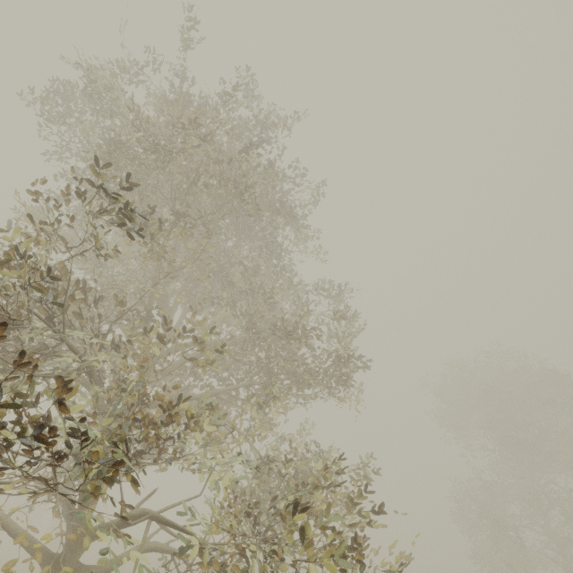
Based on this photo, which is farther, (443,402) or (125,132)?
(443,402)

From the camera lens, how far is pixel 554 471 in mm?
19734

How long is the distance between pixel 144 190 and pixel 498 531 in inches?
1064

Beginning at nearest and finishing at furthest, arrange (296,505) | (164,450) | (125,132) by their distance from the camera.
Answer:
(296,505)
(164,450)
(125,132)

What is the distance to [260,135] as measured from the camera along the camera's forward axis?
24.9 feet

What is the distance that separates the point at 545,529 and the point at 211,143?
32.7 meters

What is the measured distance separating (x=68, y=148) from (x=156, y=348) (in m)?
6.92

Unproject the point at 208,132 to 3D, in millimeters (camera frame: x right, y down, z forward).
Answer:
(-1648, -3249, 6027)

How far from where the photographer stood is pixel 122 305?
16.4 ft

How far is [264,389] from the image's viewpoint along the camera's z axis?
5508 mm

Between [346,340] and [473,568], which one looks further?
[473,568]

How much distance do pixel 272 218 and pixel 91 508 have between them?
725 cm

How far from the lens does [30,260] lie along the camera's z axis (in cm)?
270

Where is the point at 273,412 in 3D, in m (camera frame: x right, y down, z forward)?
(-0.24, 2.30, 5.25)

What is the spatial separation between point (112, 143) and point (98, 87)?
3.31ft

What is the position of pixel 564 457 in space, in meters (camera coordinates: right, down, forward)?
(19.91, 12.28, 20.52)

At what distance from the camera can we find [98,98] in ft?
21.3

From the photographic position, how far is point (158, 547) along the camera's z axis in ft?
18.7

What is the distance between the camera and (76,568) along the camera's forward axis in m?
4.79

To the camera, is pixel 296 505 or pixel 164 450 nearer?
pixel 296 505

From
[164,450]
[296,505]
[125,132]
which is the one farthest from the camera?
[125,132]

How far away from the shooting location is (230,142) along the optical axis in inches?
308
